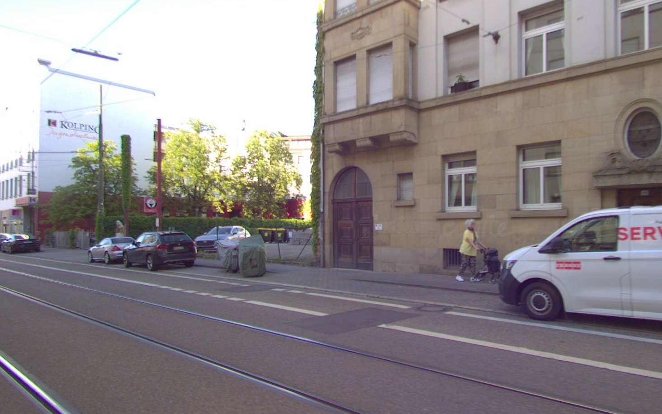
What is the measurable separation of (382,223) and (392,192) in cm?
109

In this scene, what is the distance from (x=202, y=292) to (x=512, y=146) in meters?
9.11

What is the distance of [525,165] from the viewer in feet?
39.8

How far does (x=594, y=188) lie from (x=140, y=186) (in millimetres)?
50653

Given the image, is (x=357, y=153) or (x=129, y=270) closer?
(x=357, y=153)

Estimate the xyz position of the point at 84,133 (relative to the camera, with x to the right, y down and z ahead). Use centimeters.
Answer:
(-2552, -745, 4912)

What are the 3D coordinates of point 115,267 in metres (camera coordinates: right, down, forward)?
(-10.01, 2.78, 21.79)

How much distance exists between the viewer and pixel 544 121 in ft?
37.7

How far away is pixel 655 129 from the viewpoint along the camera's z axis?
10.0m

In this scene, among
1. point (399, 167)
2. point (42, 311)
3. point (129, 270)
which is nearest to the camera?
point (42, 311)

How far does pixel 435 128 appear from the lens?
1388 cm

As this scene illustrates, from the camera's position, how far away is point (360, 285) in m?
12.4

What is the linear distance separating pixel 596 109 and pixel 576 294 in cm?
559

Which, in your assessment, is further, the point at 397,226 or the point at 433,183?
the point at 397,226

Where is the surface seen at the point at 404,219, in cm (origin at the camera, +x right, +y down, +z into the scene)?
(244, 40, 1460)

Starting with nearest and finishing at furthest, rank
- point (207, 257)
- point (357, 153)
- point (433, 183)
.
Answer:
point (433, 183) → point (357, 153) → point (207, 257)

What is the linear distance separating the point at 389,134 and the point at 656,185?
7.30 meters

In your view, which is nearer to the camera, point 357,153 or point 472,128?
point 472,128

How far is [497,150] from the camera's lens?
40.6 ft

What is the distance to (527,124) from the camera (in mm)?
11850

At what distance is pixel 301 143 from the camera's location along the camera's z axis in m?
73.5

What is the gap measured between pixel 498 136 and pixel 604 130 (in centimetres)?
270

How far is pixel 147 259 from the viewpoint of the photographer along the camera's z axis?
1882 centimetres
